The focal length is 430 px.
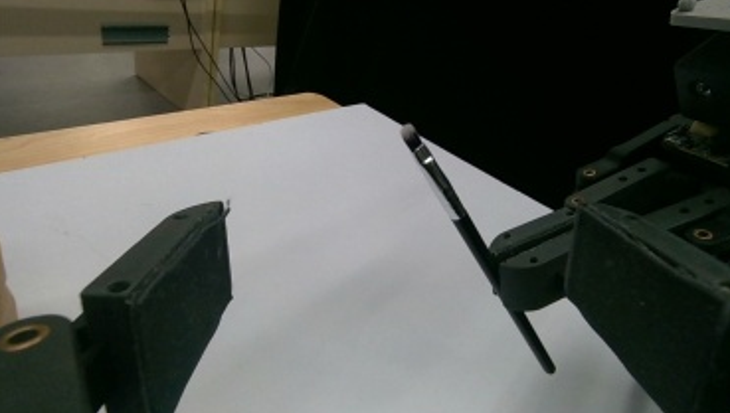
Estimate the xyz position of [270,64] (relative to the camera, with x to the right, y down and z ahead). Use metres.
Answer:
(-0.445, -0.667, 1.990)

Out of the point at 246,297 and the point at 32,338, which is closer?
the point at 32,338

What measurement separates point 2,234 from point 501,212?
17.94 inches

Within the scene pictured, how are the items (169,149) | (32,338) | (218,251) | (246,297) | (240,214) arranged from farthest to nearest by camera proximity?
(169,149) → (240,214) → (246,297) → (218,251) → (32,338)

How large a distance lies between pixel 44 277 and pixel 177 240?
10.49 inches

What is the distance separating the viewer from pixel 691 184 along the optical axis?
179mm

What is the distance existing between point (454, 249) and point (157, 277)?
36.5cm

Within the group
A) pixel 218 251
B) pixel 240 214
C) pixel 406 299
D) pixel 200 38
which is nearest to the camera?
pixel 218 251

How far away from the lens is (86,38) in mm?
1257

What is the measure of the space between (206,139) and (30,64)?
6.260ft

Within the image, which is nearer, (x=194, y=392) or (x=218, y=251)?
(x=218, y=251)

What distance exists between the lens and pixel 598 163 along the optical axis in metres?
0.198

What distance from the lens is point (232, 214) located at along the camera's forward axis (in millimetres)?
375

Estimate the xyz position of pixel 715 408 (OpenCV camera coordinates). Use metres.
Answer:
(0.053, 0.030, 0.066)

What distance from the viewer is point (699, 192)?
0.583 ft

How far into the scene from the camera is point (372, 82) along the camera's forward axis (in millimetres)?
1546

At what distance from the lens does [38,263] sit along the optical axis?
0.281 metres

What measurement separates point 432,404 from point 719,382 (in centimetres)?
23.0

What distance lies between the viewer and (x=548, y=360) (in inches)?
7.42

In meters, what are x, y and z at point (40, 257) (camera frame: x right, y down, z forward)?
(-0.221, 0.035, 0.286)

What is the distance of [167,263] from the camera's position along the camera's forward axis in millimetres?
70

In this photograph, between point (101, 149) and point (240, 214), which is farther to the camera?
point (101, 149)

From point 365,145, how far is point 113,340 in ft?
1.644
